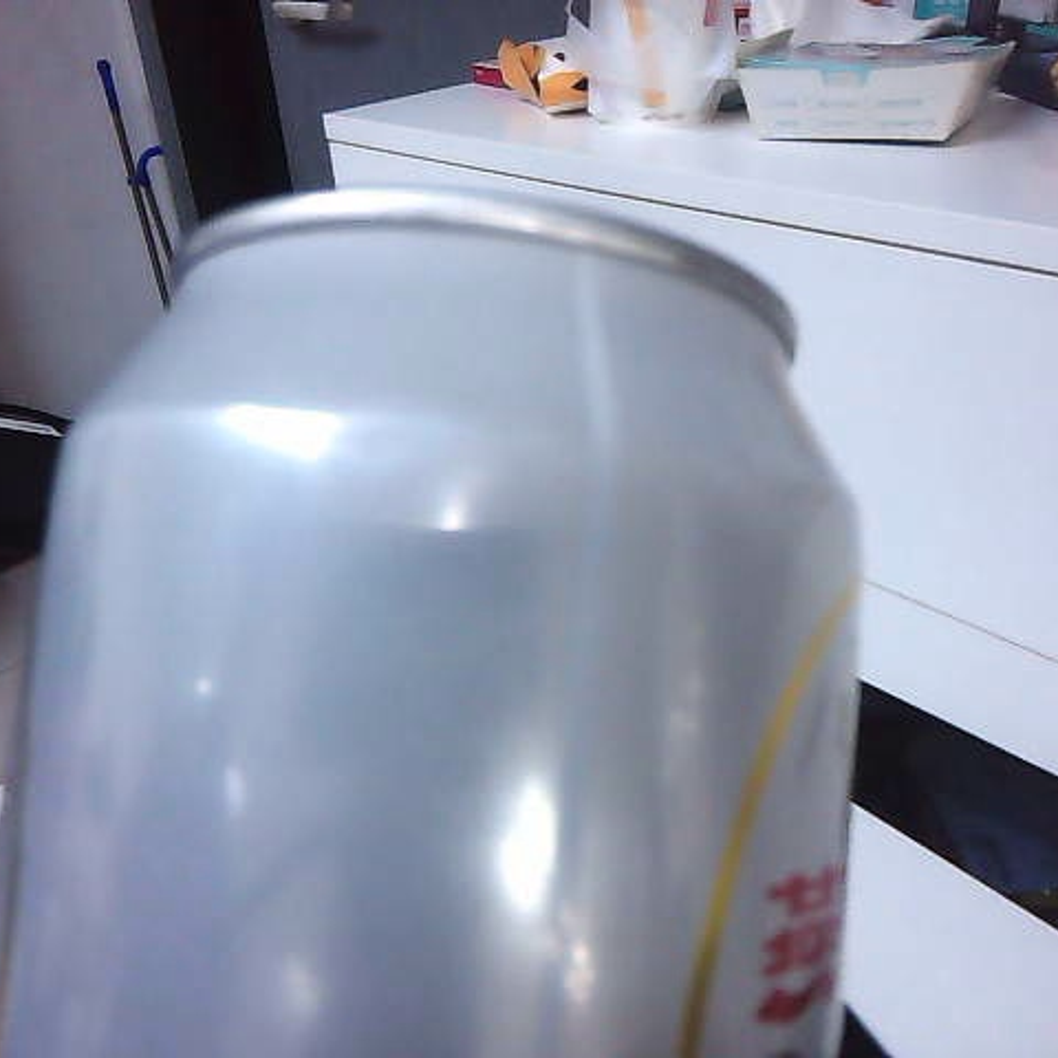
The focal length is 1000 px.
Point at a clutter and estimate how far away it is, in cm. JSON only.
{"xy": [818, 89], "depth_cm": 55.0}
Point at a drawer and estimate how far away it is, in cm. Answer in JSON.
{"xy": [990, 406], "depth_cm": 46.9}
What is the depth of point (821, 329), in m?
0.520
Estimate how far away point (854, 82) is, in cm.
54.0
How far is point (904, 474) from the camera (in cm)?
52.0
